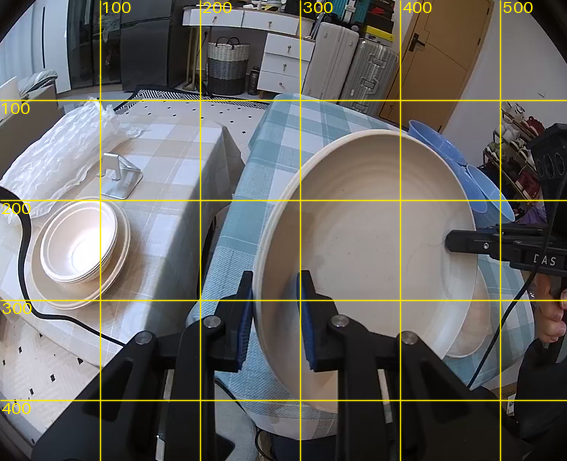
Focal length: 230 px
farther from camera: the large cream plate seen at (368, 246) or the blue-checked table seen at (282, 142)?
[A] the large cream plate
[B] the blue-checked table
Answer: [B]
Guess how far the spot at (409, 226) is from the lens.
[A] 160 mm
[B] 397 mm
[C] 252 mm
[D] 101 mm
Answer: [A]
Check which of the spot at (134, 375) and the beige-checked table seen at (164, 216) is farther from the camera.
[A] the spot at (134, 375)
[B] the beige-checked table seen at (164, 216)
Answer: [B]
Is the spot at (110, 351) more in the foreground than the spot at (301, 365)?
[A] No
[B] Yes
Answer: [A]
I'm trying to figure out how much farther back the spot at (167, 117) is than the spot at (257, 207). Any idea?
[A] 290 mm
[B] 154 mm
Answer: [A]
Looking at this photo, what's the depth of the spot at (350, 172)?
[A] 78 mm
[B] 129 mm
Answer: [B]
